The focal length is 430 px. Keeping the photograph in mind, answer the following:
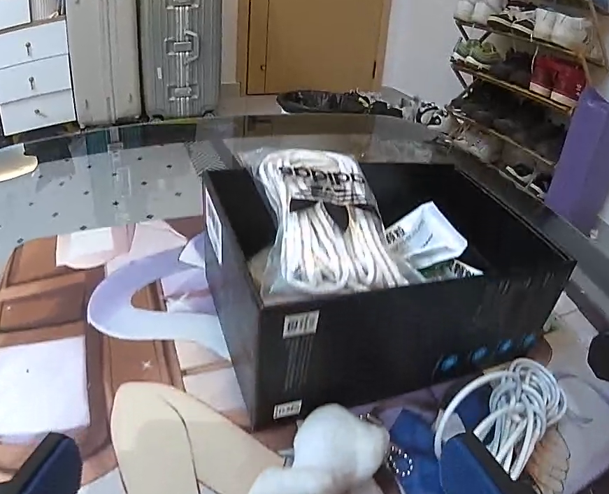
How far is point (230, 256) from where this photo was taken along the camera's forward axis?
175 mm

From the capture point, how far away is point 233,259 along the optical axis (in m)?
0.172

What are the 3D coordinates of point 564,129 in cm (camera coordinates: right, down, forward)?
(101.1, -48.9, 141.2)

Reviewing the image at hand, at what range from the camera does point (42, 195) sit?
36.0 cm

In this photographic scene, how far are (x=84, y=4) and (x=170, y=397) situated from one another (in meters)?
1.781

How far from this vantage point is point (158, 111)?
1.762 meters

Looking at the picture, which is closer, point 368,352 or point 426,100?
point 368,352

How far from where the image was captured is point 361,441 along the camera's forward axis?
0.513ft

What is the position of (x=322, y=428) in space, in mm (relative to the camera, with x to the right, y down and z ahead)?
(8, 72, 160)

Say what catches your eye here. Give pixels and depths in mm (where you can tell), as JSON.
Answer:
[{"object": "shoe rack", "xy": [523, 50], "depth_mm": 1482}, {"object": "black box", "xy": [404, 328], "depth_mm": 171}, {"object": "coiled white cable", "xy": [523, 406]}]

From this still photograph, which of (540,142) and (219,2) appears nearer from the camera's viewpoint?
(540,142)

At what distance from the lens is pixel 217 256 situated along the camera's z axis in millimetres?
214

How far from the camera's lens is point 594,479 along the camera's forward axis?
0.165 meters

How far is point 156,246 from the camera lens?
0.291 metres

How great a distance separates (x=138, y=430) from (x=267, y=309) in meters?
0.091

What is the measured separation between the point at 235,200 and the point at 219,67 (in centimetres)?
176.2

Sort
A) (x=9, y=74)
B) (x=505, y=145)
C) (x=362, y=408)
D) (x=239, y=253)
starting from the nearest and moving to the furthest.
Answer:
(x=239, y=253) → (x=362, y=408) → (x=9, y=74) → (x=505, y=145)

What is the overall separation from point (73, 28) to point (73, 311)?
170.1cm
